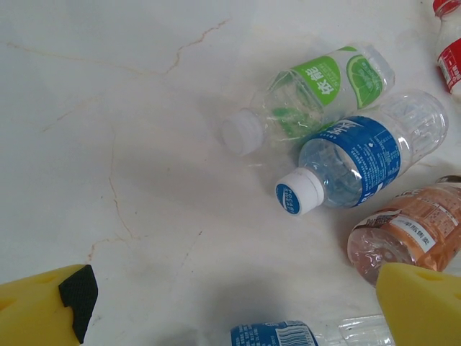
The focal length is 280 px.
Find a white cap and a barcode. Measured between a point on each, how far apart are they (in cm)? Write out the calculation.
White cap: at (300, 192), depth ≈ 19.1 cm
Barcode: at (297, 335), depth ≈ 15.6 cm
Offset in the image plane ≈ 7.8 cm
Depth offset = 19.1 - 15.6 = 3.5 cm
Distance = √(offset in the image plane² + depth offset²) = √(7.8² + 3.5²) = 8.5 cm
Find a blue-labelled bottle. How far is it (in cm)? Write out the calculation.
Location: (353, 158)
Edges: (342, 120), (380, 189)
Apparent size = √((380 - 342)² + (189 - 120)²) = 79 px
True size ≈ 5.9 cm
Depth = focal length · true size / apparent size = 280 · 5.9 / 79 = 20.9 cm
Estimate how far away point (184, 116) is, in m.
0.24
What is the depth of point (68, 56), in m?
0.23
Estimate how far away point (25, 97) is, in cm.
21.2
